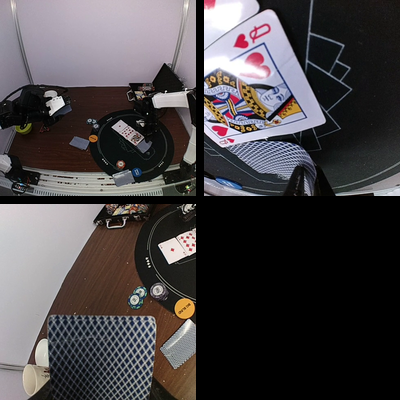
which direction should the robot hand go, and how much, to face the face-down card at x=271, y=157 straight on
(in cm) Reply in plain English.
Translate 2.8 cm to the left and 0.3 cm up.

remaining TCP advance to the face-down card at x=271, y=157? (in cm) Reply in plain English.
I'd say 1.1 cm.

